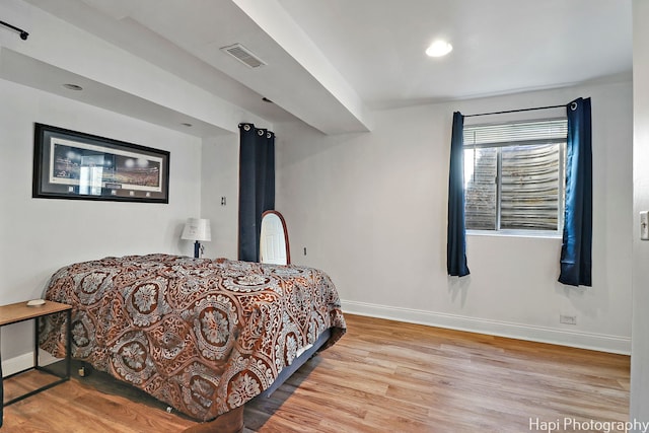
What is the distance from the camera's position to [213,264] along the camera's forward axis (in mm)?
2740

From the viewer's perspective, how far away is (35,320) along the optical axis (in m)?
2.47

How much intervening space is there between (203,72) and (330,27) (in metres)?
1.39

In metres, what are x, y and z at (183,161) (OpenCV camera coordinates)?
(-1.75, -0.68, 3.87)

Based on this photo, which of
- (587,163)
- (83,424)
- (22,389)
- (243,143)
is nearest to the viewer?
(83,424)

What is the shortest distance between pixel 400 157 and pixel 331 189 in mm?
976

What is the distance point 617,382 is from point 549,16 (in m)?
2.69

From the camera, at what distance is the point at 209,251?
160 inches

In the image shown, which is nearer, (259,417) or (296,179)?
(259,417)

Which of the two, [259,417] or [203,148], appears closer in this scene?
[259,417]

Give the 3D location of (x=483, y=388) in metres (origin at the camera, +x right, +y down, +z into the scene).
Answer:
(1.15, 1.25, 2.27)

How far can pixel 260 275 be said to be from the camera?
230 centimetres

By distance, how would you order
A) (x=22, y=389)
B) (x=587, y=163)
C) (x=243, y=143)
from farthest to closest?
1. (x=243, y=143)
2. (x=587, y=163)
3. (x=22, y=389)

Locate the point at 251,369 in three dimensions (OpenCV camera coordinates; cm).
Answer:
(-39, 83, 169)

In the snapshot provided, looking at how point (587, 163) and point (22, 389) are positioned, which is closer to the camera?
point (22, 389)

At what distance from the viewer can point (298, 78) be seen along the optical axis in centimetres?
245

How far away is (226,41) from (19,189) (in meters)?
2.01

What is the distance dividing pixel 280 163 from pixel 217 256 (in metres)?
1.54

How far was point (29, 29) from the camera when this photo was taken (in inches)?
80.0

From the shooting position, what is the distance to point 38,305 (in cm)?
228

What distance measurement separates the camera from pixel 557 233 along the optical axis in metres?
3.26

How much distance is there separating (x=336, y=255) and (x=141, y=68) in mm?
2891

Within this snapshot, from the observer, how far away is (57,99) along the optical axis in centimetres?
264
